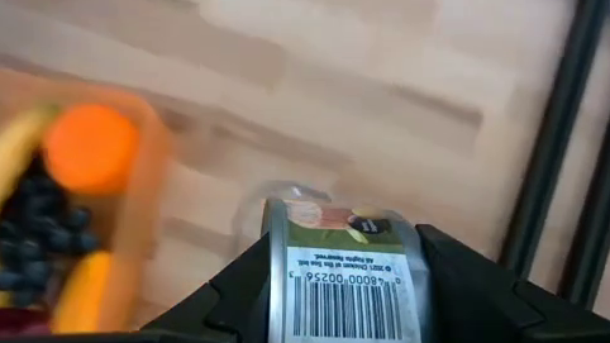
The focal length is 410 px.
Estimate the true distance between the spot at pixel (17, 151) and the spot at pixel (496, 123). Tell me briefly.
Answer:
Somewhere around 39.3cm.
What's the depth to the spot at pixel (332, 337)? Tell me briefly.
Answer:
7.3cm.
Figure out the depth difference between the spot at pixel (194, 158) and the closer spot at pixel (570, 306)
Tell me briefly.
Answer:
The gap is 31.0cm.
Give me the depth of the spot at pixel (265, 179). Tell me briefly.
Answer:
It's 36.4cm away.
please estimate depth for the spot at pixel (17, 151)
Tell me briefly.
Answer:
Depth: 32.9cm.
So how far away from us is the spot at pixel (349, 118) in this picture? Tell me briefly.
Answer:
Roughly 36.4cm.
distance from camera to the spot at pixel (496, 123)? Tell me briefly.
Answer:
The spot at pixel (496, 123) sits about 35.1cm away.
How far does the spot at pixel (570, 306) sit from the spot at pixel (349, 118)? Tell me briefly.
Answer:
Around 30.8cm, point to point.
